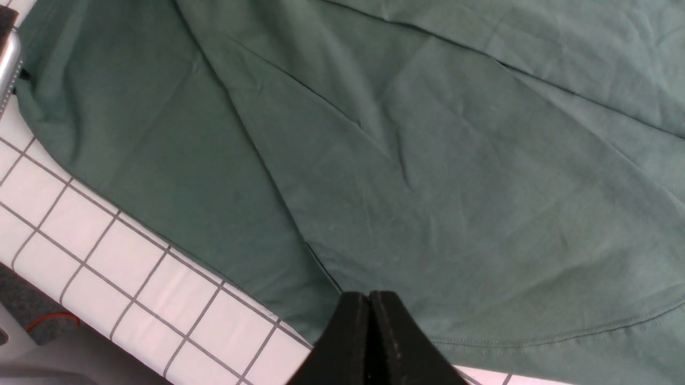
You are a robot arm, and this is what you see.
[request] For this image, determine the depth of the point at (470, 46). (in millimetres)
[reply] The depth is 352 millimetres.
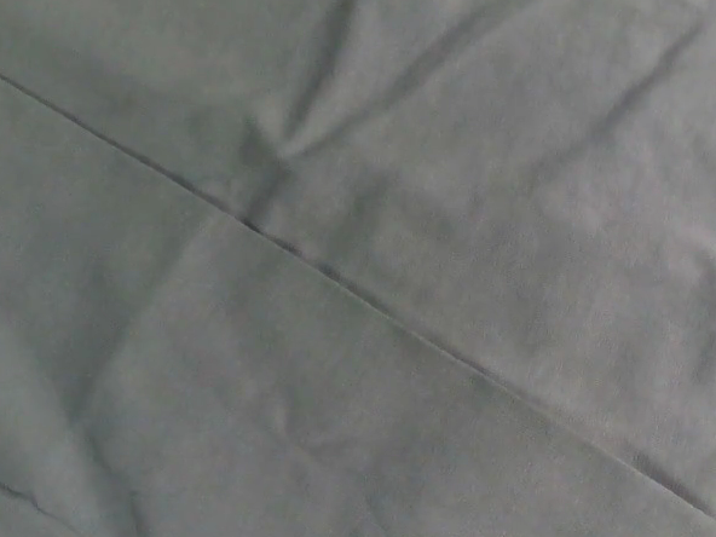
[request] For this image, determine the depth of the point at (686, 75). (in millimetres)
[reply] The depth is 335 millimetres.
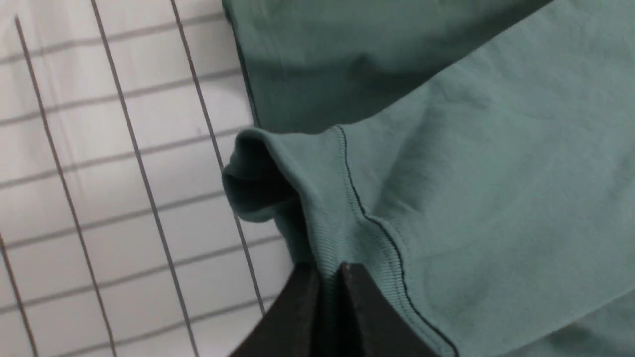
[request] For this image, determine the depth of the point at (239, 44). (in millimetres)
[reply] The depth is 280 millimetres.
